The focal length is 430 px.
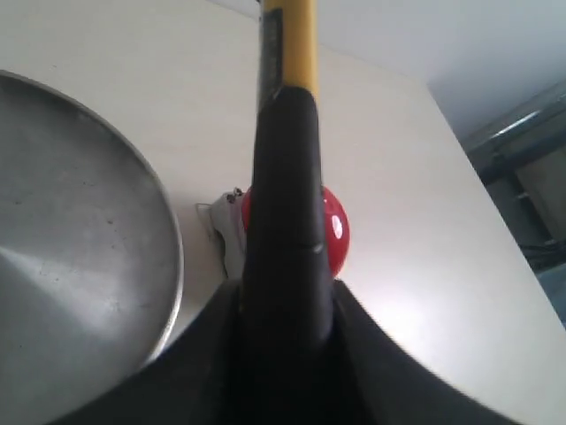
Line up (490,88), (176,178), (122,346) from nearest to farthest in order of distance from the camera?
1. (122,346)
2. (176,178)
3. (490,88)

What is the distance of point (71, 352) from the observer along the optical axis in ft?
0.699

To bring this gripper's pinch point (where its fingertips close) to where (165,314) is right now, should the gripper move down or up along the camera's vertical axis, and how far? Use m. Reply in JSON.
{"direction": "down", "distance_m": 0.037}

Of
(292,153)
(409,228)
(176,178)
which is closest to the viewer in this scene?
(292,153)

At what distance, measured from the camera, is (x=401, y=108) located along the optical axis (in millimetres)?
738

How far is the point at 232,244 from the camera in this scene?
302 mm

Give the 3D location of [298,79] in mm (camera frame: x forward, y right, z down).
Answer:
(105, 4, -27)

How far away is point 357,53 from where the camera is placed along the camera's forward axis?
0.687 metres

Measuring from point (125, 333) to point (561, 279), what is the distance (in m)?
1.625

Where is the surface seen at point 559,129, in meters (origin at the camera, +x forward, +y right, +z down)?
(1.806, 1.141, -0.259)

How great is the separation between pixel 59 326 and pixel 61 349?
1.1cm

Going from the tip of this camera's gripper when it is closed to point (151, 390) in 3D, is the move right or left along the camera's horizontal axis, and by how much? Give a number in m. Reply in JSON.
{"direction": "left", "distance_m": 0.020}

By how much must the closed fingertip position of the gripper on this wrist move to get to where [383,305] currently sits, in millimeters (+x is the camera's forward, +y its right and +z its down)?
(302, 97, 76)

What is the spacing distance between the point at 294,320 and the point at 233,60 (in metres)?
0.410

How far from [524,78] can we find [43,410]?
110.3 cm

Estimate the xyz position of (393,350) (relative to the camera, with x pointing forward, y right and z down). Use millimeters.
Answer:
(76, 19, 27)

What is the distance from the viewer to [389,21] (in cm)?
64.0

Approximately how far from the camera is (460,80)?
892 millimetres

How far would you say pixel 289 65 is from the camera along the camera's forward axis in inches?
4.20

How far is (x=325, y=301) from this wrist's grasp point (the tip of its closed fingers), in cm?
3.5

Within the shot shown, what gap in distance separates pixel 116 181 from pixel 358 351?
0.232 m

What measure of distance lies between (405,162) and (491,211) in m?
0.262

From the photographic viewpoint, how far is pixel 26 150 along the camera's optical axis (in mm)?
248

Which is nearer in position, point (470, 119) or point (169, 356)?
point (169, 356)

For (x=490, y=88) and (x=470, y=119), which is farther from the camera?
(x=470, y=119)

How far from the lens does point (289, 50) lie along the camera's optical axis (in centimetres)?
10.8

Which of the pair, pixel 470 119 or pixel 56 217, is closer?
pixel 56 217
